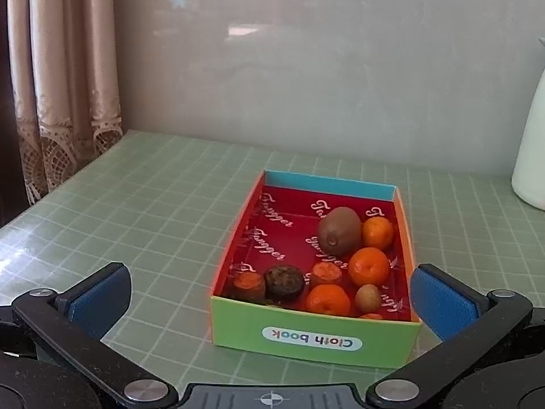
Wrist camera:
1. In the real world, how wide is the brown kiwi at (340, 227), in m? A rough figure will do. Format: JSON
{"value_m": 0.05}
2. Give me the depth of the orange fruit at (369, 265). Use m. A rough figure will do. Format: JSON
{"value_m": 0.39}
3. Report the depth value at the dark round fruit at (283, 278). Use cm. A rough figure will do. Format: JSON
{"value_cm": 37}
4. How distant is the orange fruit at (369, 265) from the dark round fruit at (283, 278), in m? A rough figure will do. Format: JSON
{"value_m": 0.08}
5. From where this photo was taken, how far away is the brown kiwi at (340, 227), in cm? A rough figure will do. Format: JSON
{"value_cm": 43}
